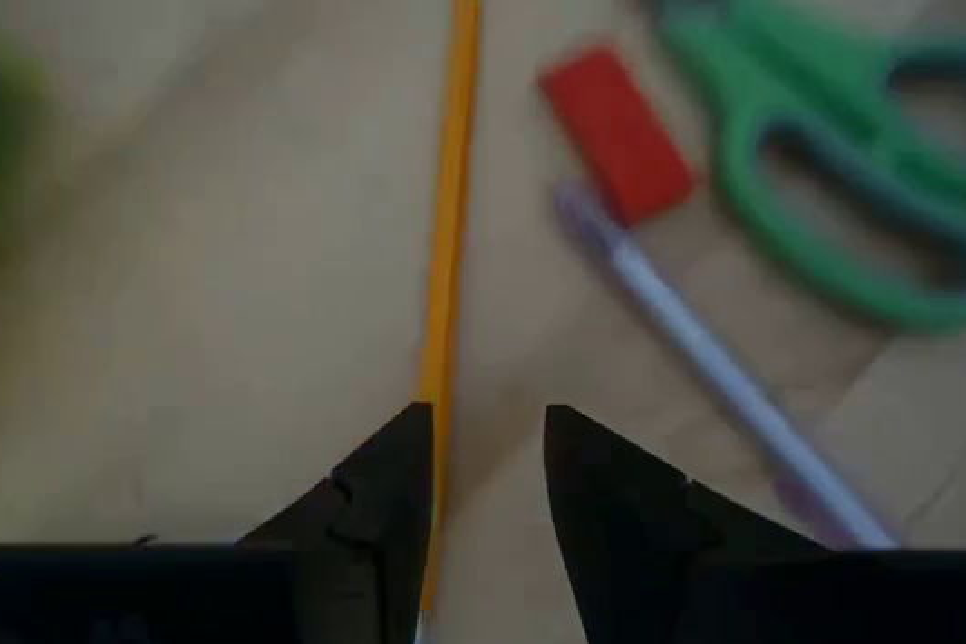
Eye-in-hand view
> From the camera's view, which of the two is not the rightmost: the green-handled scissors or the red eraser?
The red eraser
> Would rotating the camera to the left push the green-handled scissors further from the centre of view?
Yes
